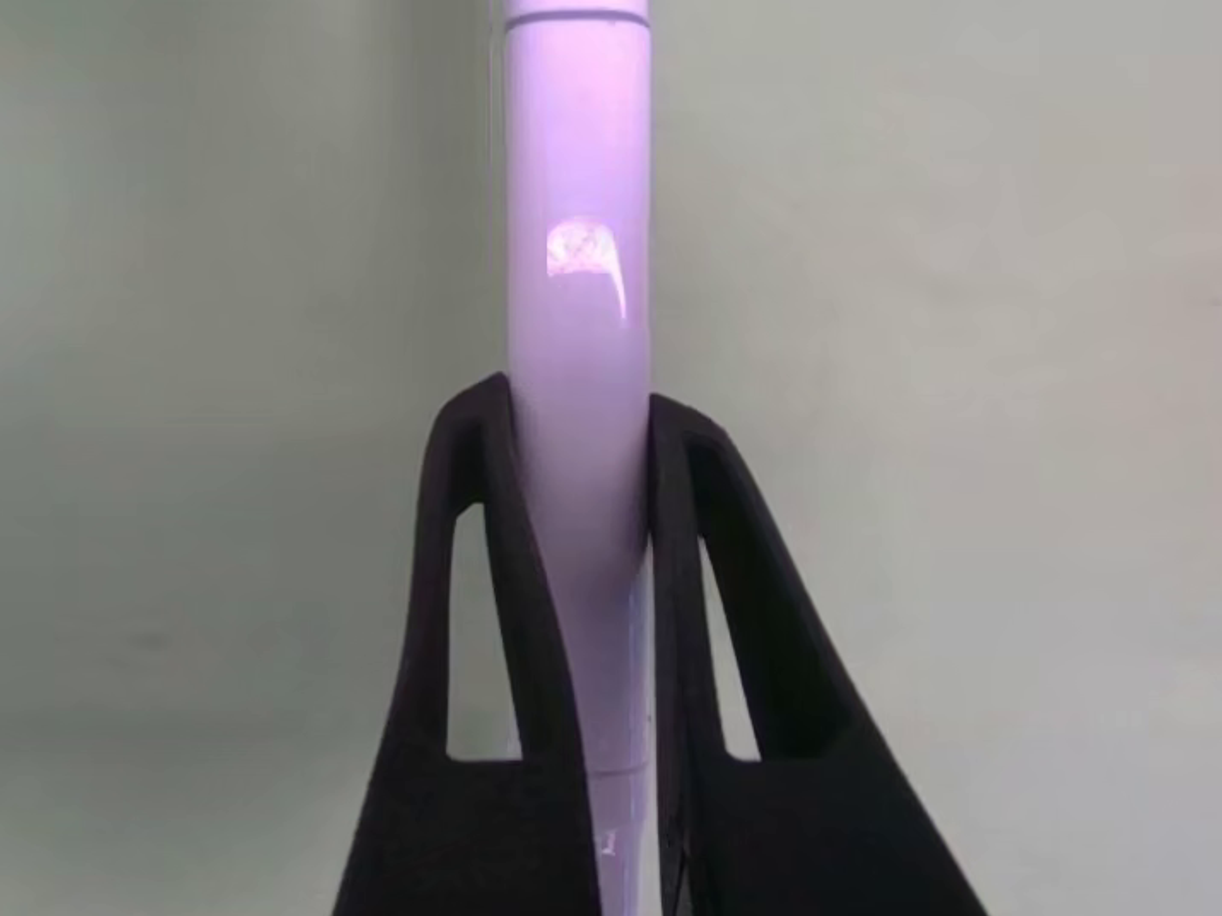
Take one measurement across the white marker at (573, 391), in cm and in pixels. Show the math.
Real span ~ 1.7 cm
Edges: (514, 391), (649, 391)
Span in the image = 649 - 514 = 135 px
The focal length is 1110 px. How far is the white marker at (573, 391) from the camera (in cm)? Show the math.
Depth = focal length * real span / span in the image = 1110 * 1.7 / 135 = 14.0 cm
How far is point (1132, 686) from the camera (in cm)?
16.9
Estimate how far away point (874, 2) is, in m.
0.168
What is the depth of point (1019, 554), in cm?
17.0
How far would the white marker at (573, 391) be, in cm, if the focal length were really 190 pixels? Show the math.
Depth = focal length * real span / span in the image = 190 * 1.7 / 135 = 2.4 cm
